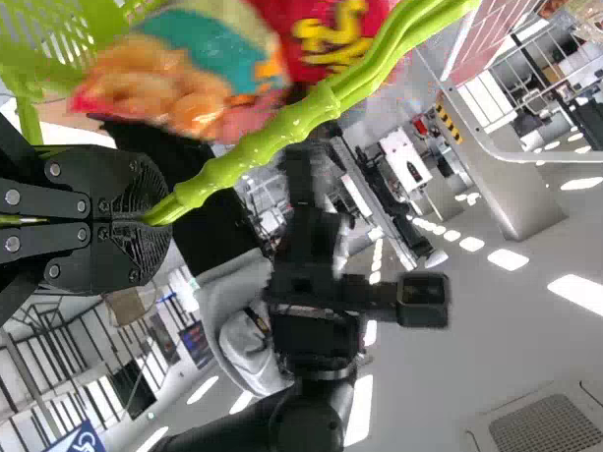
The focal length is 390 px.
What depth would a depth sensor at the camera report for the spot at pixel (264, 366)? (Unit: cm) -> 135.9 centimeters
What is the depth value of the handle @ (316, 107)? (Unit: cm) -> 16.7 centimeters
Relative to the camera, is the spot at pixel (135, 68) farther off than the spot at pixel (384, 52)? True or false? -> True
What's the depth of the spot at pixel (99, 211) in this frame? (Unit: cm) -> 16.1 centimeters
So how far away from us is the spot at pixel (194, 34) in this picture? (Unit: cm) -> 19.8 centimeters
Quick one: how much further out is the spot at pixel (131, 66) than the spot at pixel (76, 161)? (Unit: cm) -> 4.5 centimeters
